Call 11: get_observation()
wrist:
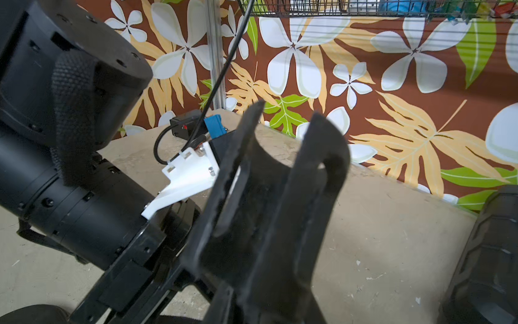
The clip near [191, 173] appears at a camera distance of 158 mm.
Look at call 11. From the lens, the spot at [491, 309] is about 174 mm away.
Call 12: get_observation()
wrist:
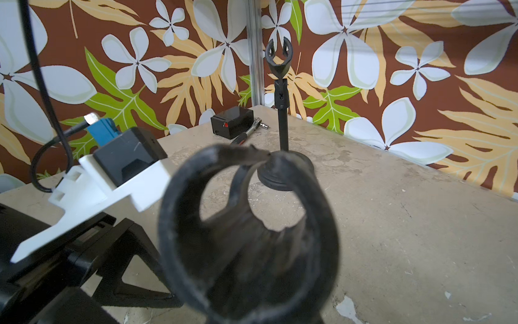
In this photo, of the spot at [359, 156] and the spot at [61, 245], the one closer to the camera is the spot at [61, 245].
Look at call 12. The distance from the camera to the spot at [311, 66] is 580 mm.
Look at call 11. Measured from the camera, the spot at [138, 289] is 119 mm away.
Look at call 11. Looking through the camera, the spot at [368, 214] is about 360 mm away.
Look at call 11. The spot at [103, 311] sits 116 mm from the camera.
